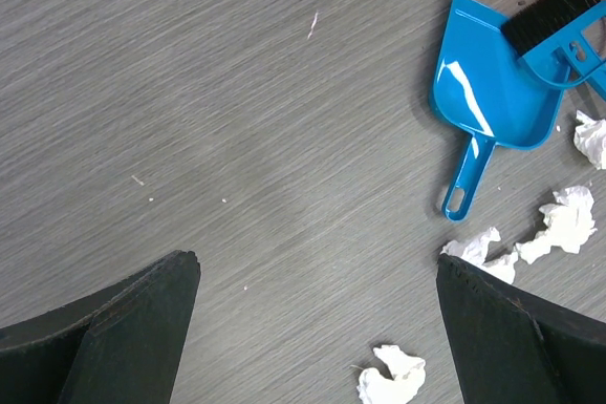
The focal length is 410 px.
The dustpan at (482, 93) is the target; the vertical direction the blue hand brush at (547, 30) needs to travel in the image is down.
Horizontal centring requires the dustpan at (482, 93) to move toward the left.
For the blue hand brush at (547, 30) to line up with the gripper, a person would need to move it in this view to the left.
